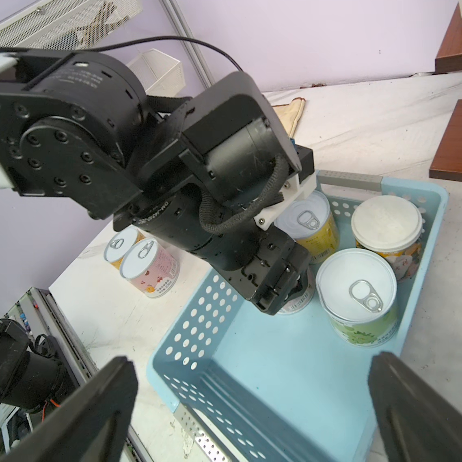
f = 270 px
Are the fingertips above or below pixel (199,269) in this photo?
below
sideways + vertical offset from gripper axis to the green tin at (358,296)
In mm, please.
102 mm to the right, 95 mm down
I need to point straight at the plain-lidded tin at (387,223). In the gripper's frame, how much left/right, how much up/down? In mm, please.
139 mm to the right, 46 mm down
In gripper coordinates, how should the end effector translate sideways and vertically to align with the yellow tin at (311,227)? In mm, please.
74 mm to the right, 78 mm down
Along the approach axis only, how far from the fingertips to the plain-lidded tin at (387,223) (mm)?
around 184 mm
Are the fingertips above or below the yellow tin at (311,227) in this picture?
below
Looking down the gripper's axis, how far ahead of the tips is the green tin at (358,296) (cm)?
around 13.9 cm
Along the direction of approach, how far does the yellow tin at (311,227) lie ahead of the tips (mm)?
around 232 mm
